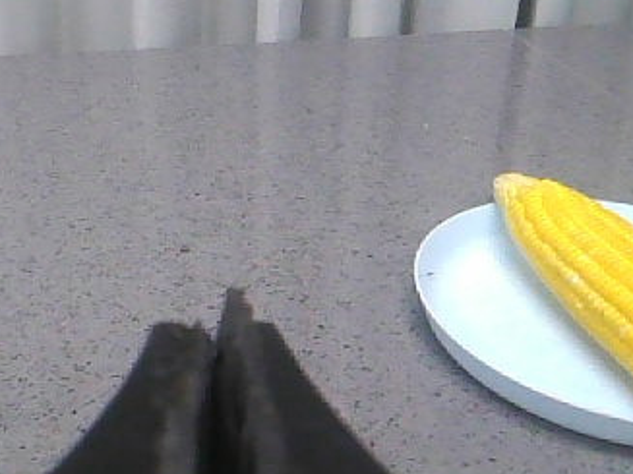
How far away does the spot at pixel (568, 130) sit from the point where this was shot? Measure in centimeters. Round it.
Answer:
I'd say 67cm.
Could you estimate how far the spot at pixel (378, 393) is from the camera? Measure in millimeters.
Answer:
I'd estimate 406mm.
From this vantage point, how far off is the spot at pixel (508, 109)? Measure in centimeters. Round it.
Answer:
The depth is 70cm.
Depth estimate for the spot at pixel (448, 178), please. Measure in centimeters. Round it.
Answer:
59cm, roughly.
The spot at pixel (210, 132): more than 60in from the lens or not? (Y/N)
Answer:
N
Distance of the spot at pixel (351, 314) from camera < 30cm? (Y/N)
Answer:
N
